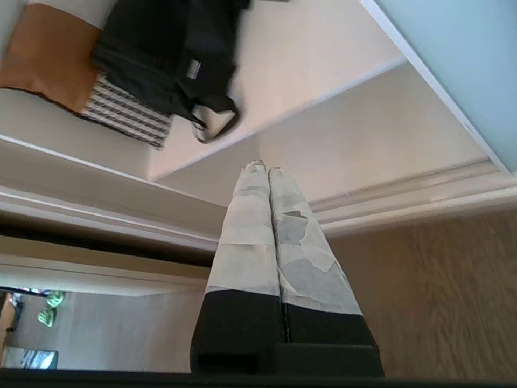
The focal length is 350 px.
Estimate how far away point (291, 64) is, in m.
0.651
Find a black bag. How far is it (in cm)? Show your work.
Location: (165, 46)
Endpoints: (92, 60), (233, 72)
Size in the image = sqrt((233 - 92)**2 + (72 - 60)**2) = 142 px
Physical size ~ 31.6 cm
Distance from the camera = focal length * physical size / size in the image = 350 * 31.6 / 142 = 77.9 cm
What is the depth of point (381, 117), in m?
1.005
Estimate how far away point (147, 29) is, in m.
0.766
